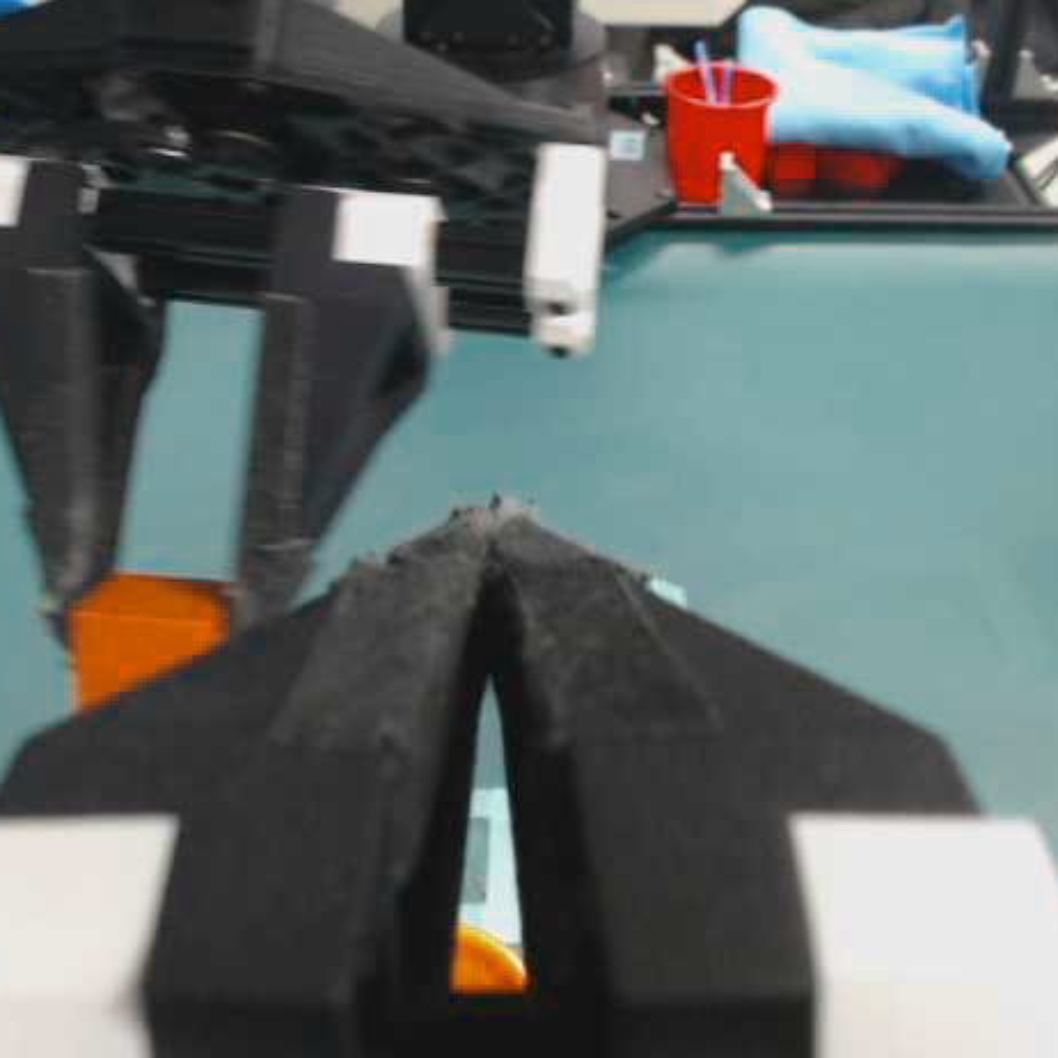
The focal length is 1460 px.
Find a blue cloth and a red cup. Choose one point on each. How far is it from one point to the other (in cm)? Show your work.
Blue cloth: pixel (875, 81), depth ≈ 82.9 cm
Red cup: pixel (720, 129), depth ≈ 76.4 cm
Difference across the image ≈ 11.0 cm
Depth difference = 82.9 − 76.4 = 6.5 cm
Distance = √(difference across the image² + depth difference²) = √(11.0² + 6.5²) = 12.8 cm
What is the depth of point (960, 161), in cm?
79.9
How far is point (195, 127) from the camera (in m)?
0.240
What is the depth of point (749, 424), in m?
0.609
